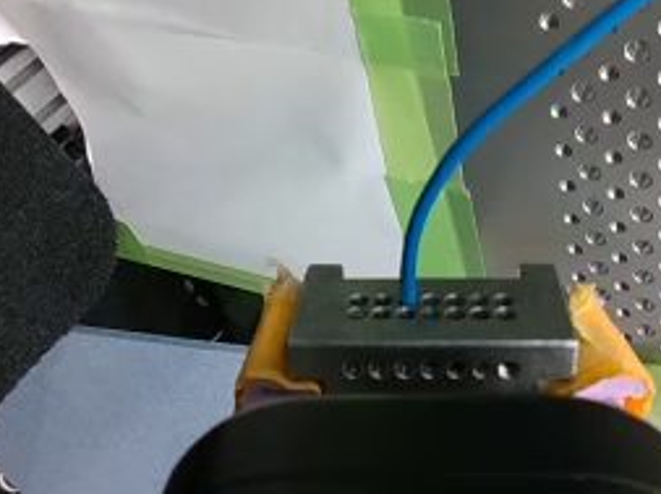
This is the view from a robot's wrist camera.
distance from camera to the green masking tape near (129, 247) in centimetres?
58.3 centimetres
